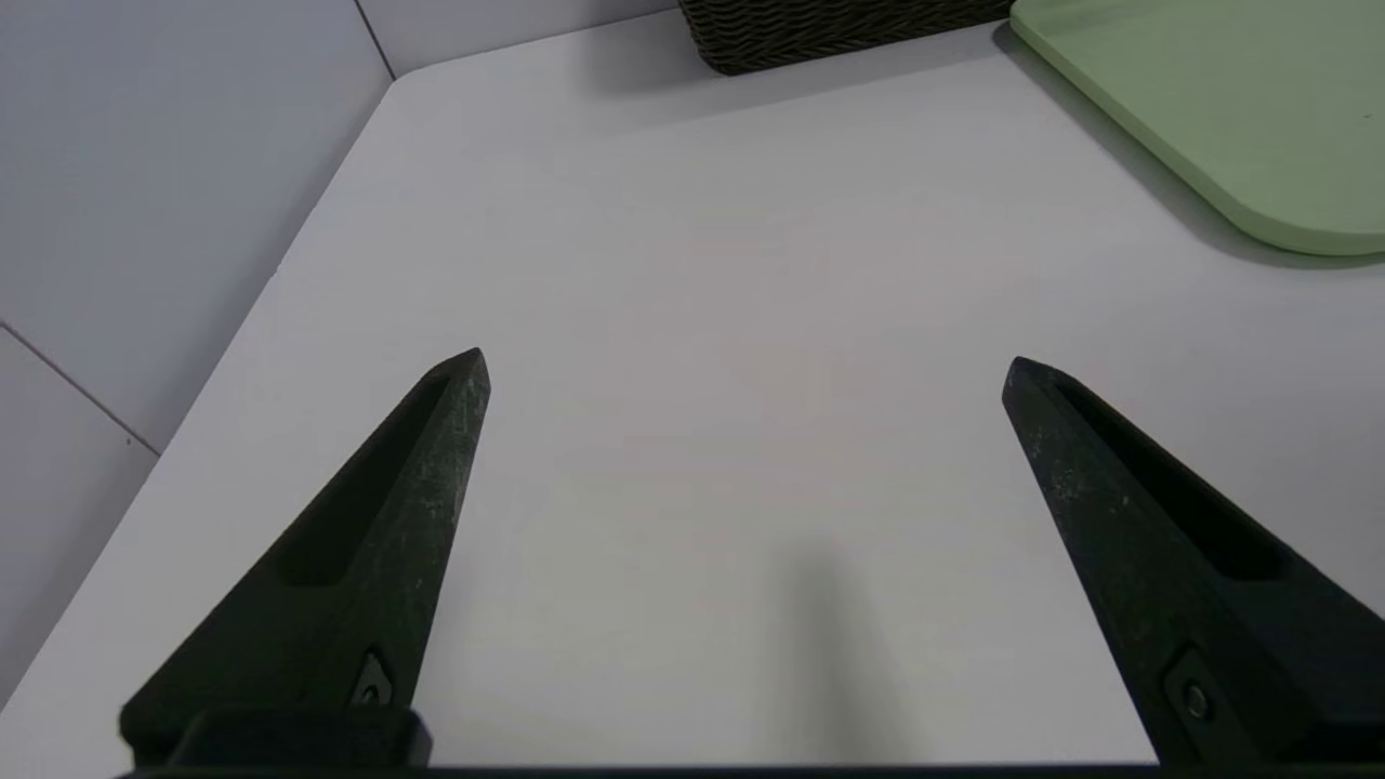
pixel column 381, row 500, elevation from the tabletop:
114 millimetres
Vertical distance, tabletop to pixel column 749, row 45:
18 millimetres
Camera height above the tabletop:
175 millimetres
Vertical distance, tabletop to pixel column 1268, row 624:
100 millimetres
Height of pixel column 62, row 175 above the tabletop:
89 millimetres
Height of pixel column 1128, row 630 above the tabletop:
82 millimetres
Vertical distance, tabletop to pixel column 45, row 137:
102 millimetres
